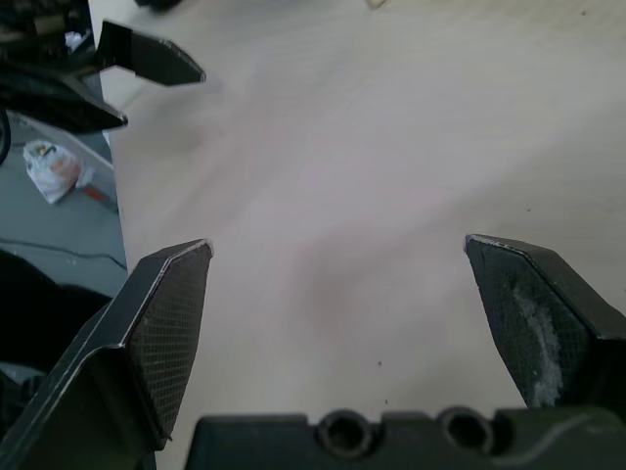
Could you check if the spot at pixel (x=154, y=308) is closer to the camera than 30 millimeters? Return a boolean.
False
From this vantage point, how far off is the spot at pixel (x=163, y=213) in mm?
208 millimeters from the camera.
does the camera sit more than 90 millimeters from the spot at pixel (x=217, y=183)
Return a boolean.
True
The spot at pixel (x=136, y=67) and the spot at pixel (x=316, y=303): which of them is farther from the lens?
The farther one is the spot at pixel (x=136, y=67).
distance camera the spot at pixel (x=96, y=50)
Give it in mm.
239 millimeters or so.
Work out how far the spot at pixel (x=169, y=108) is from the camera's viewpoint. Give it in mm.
About 251 millimeters.
